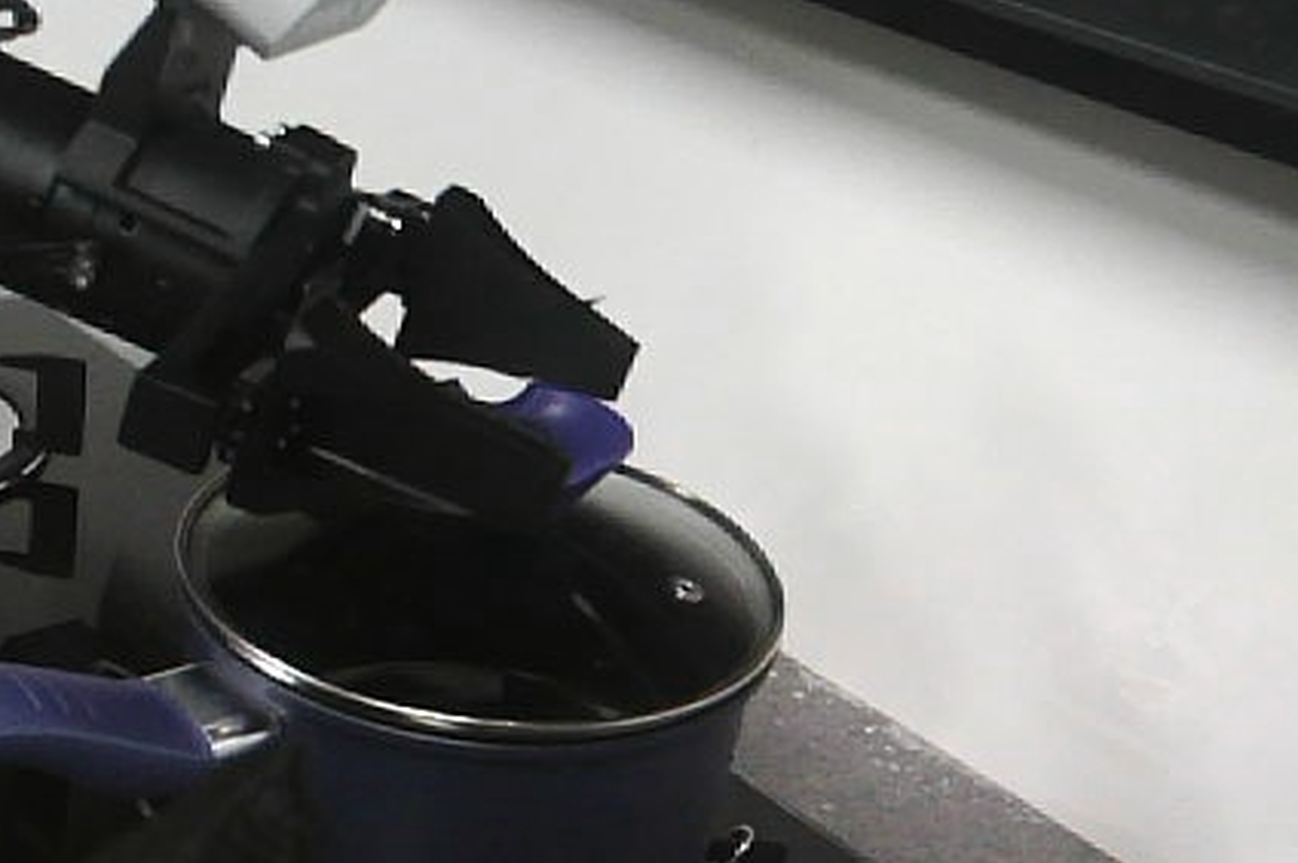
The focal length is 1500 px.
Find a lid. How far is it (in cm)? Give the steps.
Pixel: (619, 619)
Edges: (202, 618), (778, 597)
Size in pixels = √((778 - 202)² + (618 - 597)²) = 576 px
Physical size ≈ 15.8 cm
Distance from the camera = focal length · physical size / size in pixels = 1500 · 15.8 / 576 = 41.1 cm
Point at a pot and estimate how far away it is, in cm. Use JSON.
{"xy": [503, 708], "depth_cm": 38.1}
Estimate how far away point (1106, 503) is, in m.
0.609
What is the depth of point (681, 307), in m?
0.725
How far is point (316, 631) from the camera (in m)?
0.378
